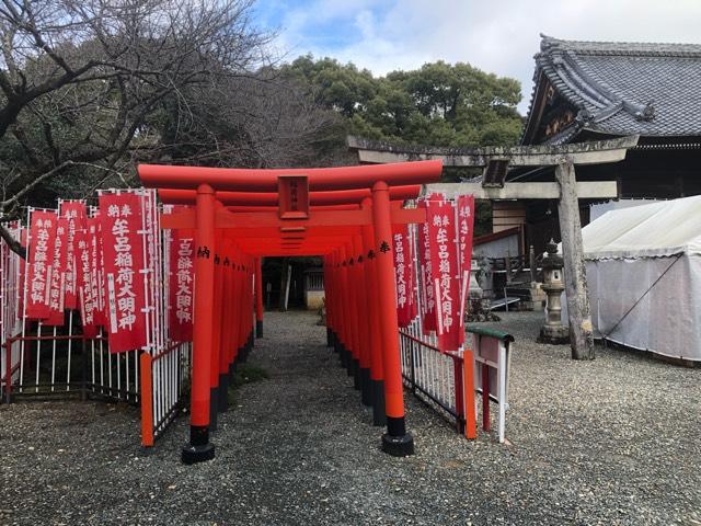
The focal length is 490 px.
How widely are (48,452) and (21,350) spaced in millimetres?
3014

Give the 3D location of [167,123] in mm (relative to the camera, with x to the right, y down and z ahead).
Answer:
(-3812, -2902, 10219)

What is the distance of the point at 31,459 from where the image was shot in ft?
15.0

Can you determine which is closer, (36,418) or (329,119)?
(36,418)

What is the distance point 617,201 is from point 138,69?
11.9 meters

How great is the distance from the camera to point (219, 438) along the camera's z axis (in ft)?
16.5

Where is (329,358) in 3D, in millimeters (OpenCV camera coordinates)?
(-432, 1940, 9953)

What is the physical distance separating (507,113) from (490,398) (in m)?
27.2

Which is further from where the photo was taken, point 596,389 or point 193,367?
point 596,389

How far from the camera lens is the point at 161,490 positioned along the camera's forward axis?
382cm

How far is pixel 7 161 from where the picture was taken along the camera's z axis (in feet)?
33.5

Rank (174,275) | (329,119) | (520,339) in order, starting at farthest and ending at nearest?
1. (329,119)
2. (520,339)
3. (174,275)

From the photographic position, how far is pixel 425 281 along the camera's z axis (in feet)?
18.4

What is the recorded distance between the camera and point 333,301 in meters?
10.6

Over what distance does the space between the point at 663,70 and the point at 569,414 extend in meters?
16.1

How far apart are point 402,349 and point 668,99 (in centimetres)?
1256

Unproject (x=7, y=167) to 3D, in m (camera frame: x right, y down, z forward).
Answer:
(-6.92, -1.93, 9.91)

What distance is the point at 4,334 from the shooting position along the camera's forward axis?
686 cm

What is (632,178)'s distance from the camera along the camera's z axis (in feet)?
43.5

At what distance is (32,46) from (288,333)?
31.3ft

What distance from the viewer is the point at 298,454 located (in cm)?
454

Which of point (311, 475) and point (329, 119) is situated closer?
point (311, 475)

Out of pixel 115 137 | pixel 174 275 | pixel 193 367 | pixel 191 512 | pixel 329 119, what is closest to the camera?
pixel 191 512
